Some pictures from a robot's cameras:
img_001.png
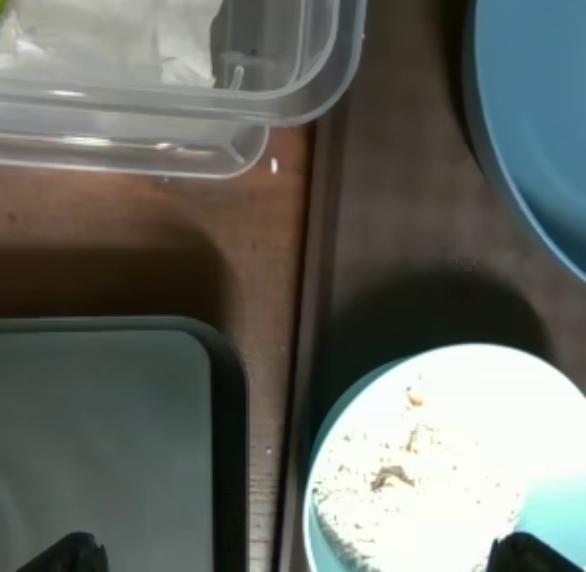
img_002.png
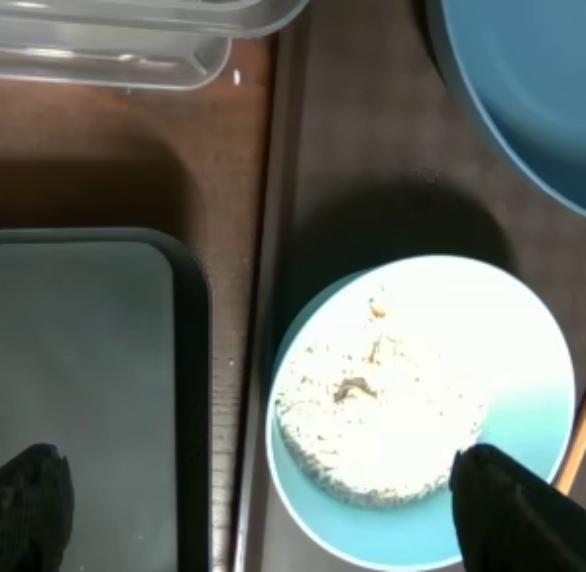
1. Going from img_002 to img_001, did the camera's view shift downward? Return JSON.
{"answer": "no"}
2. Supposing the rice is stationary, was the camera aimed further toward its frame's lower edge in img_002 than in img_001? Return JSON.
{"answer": "yes"}
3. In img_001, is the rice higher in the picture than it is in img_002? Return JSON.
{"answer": "no"}
